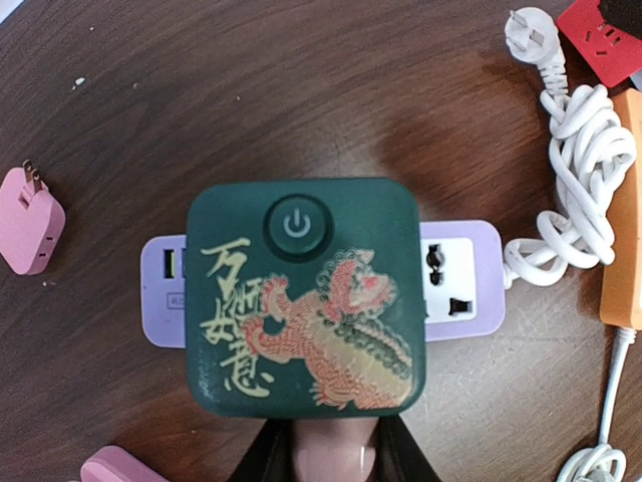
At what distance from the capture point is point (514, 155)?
0.17 m

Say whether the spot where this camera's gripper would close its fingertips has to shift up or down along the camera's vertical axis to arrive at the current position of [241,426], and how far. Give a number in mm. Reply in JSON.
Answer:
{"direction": "down", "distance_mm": 47}

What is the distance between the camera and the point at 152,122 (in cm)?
17.3

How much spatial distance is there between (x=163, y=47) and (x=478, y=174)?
0.21 m

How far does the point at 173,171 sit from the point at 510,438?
262 millimetres

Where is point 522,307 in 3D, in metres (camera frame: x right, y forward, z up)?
(0.112, 0.173, -0.033)

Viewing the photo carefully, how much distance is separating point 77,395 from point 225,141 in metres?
0.19

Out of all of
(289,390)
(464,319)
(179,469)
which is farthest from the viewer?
(179,469)

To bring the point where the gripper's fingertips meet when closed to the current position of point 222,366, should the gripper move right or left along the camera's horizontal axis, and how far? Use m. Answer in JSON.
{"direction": "left", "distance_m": 0.025}

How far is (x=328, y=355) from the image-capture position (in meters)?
0.07

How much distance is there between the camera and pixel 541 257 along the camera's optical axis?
148mm

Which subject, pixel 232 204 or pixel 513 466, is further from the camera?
pixel 513 466

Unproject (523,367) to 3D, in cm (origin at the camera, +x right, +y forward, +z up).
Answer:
(11.7, 17.3, -7.0)

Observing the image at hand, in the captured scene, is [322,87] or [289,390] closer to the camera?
[289,390]

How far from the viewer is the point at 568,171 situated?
0.486 feet

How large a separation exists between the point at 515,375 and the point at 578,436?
9.1cm

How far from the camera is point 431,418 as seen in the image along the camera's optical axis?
17.2 cm

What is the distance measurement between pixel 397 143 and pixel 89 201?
0.19m

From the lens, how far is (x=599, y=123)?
0.14 m

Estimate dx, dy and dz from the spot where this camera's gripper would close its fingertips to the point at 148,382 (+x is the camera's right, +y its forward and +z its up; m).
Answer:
(-0.109, 0.078, -0.025)

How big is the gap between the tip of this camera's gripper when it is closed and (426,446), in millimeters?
116

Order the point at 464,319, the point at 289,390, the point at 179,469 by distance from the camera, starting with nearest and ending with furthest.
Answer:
the point at 289,390
the point at 464,319
the point at 179,469

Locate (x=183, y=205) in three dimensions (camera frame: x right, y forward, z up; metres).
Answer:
(-0.080, 0.172, 0.025)

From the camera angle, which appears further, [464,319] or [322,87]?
[322,87]

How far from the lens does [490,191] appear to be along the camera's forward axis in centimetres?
17.4

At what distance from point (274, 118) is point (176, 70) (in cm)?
7.5

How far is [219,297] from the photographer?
7.0 centimetres
